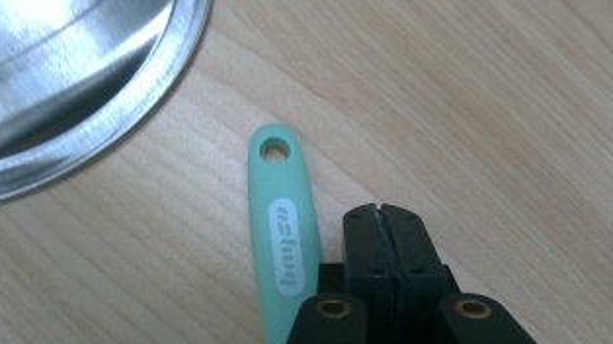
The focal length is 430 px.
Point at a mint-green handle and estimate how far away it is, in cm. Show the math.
Position in the image: (282, 208)
Edge pixels: (252, 240), (318, 234)
Size in pixels = sqrt((318 - 252)**2 + (240 - 234)**2) = 66 px
Actual size ~ 1.7 cm
Distance = focal length * actual size / size in pixels = 430 * 1.7 / 66 = 11.1 cm
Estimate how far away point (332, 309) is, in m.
0.072
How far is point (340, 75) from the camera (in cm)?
12.9
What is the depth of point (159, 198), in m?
0.114
